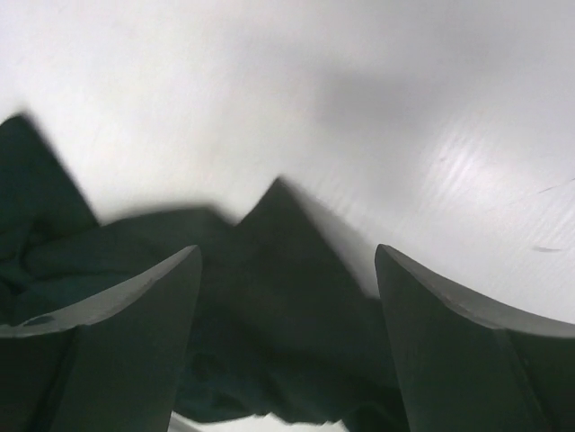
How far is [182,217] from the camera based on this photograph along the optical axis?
26.6cm

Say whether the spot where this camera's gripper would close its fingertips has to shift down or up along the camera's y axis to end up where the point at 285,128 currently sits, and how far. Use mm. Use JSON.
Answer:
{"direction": "up", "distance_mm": 76}

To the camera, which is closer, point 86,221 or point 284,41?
point 284,41

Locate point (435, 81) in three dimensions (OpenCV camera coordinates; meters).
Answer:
(0.079, -0.075, 0.188)

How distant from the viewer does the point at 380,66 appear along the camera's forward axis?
0.193 metres

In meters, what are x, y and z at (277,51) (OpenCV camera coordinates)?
(-0.007, -0.099, 0.205)

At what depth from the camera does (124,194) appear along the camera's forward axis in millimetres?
277

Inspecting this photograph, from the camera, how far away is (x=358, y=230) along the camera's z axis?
0.762ft

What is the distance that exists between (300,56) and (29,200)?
0.268m

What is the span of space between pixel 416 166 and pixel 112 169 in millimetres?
222

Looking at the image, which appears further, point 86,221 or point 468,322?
point 86,221

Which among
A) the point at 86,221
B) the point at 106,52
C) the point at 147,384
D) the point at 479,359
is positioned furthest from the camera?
the point at 86,221

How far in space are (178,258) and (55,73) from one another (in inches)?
8.43

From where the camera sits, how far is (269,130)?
0.224 metres

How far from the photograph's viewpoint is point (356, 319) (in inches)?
9.81

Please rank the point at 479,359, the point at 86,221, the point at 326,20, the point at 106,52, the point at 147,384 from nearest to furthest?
1. the point at 479,359
2. the point at 147,384
3. the point at 326,20
4. the point at 106,52
5. the point at 86,221

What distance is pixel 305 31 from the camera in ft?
0.647

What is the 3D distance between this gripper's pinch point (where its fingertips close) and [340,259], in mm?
101

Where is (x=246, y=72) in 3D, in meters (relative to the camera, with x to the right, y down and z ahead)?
(-0.026, -0.091, 0.215)

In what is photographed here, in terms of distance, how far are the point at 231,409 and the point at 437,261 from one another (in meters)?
0.217

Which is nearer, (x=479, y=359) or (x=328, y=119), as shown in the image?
(x=479, y=359)

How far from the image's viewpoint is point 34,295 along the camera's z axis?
1.016 ft

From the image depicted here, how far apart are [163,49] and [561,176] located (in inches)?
9.70

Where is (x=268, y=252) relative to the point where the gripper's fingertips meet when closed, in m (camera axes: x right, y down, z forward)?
(-0.014, 0.006, 0.107)

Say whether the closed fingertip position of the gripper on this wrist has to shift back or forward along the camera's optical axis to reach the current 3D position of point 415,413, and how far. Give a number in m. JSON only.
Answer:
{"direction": "back", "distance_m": 0.046}

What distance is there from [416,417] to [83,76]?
284 millimetres

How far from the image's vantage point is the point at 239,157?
23.7 centimetres
